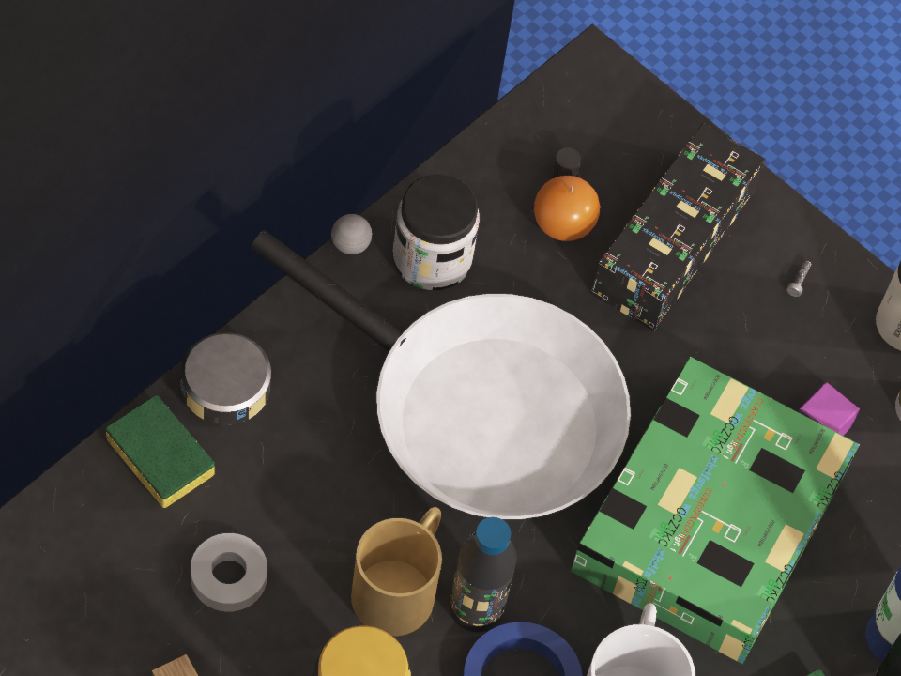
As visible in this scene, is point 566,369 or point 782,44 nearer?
point 566,369

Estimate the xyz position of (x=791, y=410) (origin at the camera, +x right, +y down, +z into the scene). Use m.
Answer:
(0.321, 0.068, 2.413)

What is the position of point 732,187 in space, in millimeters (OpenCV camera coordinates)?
(278, -149, 2530)

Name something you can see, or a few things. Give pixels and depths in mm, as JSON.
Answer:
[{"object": "jar", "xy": [435, 232], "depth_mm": 2433}, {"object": "sponge", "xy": [160, 451], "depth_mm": 2380}]

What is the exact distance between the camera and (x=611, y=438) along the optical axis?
2423mm

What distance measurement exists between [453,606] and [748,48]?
147.2cm

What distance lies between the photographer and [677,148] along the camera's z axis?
8.610 ft

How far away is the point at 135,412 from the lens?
2.398 m

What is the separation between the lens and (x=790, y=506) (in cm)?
236.4

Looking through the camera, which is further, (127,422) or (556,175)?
(556,175)

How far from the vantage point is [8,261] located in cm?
230.4

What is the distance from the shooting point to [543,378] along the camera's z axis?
8.121ft

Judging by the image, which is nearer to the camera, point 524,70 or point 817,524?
point 817,524

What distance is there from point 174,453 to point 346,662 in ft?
1.038

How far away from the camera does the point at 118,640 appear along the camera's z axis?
2312mm

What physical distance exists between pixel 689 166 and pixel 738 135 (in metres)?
0.992

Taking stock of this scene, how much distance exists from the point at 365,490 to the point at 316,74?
1.403 ft

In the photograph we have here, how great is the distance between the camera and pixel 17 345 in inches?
95.90
